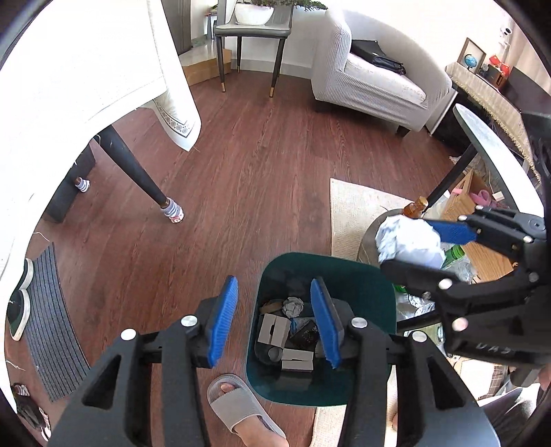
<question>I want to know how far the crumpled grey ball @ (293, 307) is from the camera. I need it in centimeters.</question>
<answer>Measured from the camera, the crumpled grey ball @ (293, 307) is 50.1 centimeters away.</answer>
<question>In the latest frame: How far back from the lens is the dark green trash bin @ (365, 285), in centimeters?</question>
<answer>The range from the camera to the dark green trash bin @ (365, 285) is 35.0 centimeters.</answer>
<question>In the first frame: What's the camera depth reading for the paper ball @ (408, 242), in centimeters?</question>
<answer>The paper ball @ (408, 242) is at a depth of 10.8 centimeters.</answer>
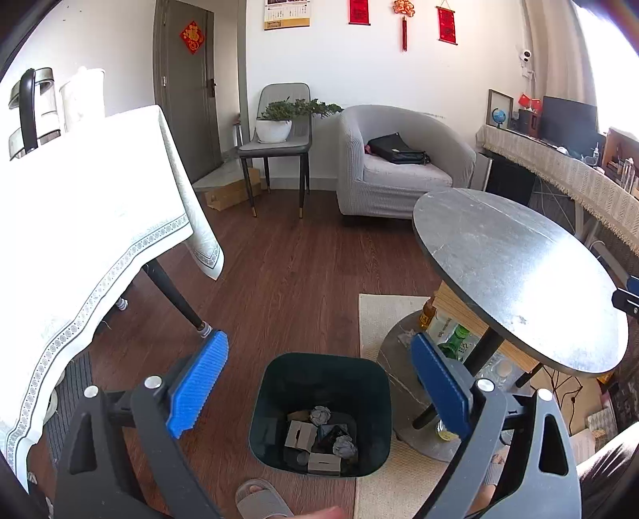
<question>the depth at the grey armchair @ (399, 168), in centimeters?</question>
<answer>Seen from the camera, the grey armchair @ (399, 168) lies at a depth of 111.5 centimeters.</answer>
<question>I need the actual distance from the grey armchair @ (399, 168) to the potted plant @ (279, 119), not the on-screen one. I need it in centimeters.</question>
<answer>The Euclidean distance from the grey armchair @ (399, 168) to the potted plant @ (279, 119) measures 69.6 centimeters.</answer>
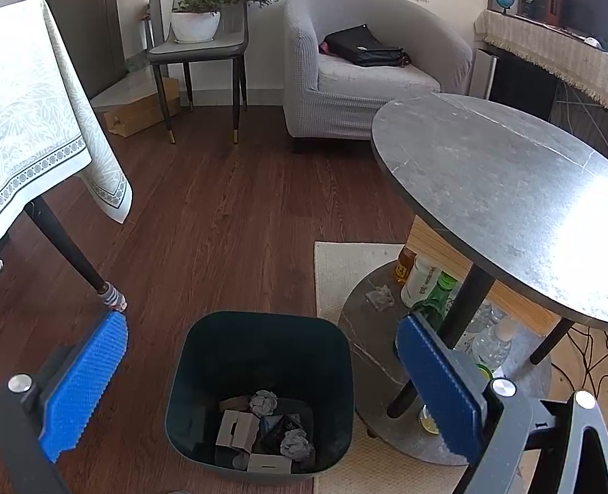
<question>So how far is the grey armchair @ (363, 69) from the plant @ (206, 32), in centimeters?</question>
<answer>The real-world distance between the grey armchair @ (363, 69) and the plant @ (206, 32) is approximately 68.5 centimeters.</answer>
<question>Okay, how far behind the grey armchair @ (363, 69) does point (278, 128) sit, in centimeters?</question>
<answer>Point (278, 128) sits deeper in the scene than the grey armchair @ (363, 69), by 41.5 centimeters.</answer>
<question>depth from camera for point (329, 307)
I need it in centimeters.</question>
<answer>The picture puts point (329, 307) at a depth of 83.2 centimeters.</answer>
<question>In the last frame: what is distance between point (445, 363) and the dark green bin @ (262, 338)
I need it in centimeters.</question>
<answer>The distance from point (445, 363) to the dark green bin @ (262, 338) is 44.2 centimeters.</answer>
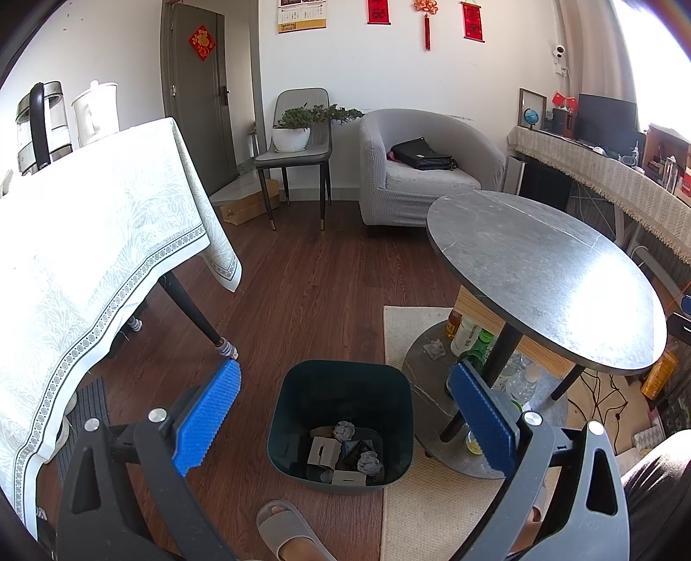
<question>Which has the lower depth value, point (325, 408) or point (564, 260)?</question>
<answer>Looking at point (325, 408) and point (564, 260), the camera sits closer to point (564, 260).</answer>
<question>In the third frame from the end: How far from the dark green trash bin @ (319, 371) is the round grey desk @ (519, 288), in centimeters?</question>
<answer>The Euclidean distance from the round grey desk @ (519, 288) to the dark green trash bin @ (319, 371) measures 38.5 centimeters.</answer>
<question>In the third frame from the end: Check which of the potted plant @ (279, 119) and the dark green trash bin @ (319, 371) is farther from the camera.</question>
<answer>Ranking the potted plant @ (279, 119) and the dark green trash bin @ (319, 371) by depth, the farther comes out as the potted plant.</answer>
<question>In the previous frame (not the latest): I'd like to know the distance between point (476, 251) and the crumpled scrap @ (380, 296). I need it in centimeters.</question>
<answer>The straight-line distance between point (476, 251) and the crumpled scrap @ (380, 296) is 46.7 centimeters.</answer>
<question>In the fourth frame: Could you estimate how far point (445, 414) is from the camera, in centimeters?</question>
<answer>From the lens, point (445, 414) is about 50.9 centimeters away.</answer>
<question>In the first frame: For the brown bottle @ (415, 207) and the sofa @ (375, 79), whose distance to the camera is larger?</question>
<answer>Ranking the brown bottle @ (415, 207) and the sofa @ (375, 79) by depth, the farther comes out as the sofa.</answer>
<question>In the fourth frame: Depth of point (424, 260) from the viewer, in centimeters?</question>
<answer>Point (424, 260) is at a depth of 121.5 centimeters.</answer>
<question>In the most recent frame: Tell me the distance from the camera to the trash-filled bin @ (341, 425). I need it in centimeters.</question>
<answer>As far as I can tell, the trash-filled bin @ (341, 425) is 59.2 centimeters from the camera.</answer>
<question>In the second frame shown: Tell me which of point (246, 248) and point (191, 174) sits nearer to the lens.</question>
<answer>Comparing point (246, 248) with point (191, 174), the nearer to the camera is point (246, 248).</answer>
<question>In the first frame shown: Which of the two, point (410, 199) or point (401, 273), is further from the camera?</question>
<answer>Checking point (410, 199) against point (401, 273), the farther from the camera turns out to be point (410, 199).</answer>
